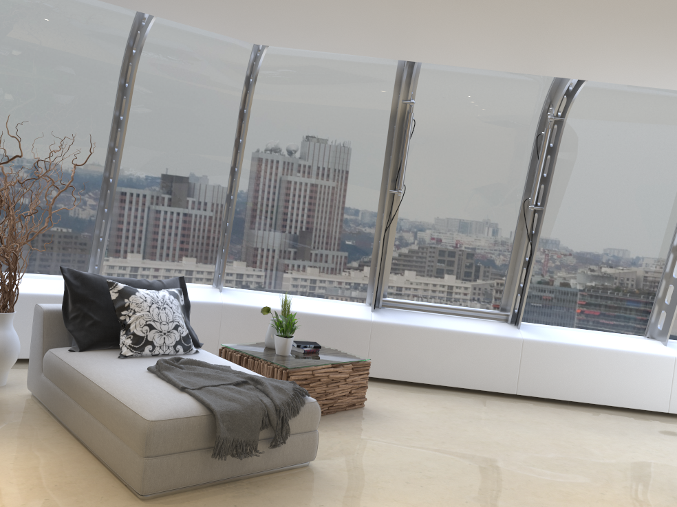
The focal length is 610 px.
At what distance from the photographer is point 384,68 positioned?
19.0 feet

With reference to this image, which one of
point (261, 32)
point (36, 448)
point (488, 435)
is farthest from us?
point (488, 435)

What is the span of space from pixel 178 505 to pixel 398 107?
13.1 ft

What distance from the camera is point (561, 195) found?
246 inches

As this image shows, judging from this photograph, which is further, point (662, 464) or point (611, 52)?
point (662, 464)

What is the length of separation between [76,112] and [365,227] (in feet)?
9.83

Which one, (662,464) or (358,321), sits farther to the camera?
(358,321)

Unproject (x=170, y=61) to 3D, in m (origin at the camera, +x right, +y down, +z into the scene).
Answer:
(-1.55, -1.77, 5.63)

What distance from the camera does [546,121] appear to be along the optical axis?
5.95m

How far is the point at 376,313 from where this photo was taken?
638 centimetres

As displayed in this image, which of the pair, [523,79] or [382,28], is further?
[523,79]

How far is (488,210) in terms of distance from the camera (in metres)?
6.35

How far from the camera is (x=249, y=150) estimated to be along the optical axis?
248 inches

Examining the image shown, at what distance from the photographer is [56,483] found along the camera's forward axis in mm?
3162

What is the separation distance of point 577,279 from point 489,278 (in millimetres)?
929

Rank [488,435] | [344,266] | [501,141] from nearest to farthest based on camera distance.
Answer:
[488,435] → [501,141] → [344,266]

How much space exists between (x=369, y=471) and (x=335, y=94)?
3.70 metres

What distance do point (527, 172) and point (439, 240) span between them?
1.13 m

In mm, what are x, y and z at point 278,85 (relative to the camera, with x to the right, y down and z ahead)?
(-595, -1664, 6036)

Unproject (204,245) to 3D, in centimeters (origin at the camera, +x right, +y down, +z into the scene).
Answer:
(-143, -8, 652)

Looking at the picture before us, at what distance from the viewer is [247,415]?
3.35 metres

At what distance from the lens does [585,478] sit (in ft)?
13.6

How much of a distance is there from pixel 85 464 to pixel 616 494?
3.27m
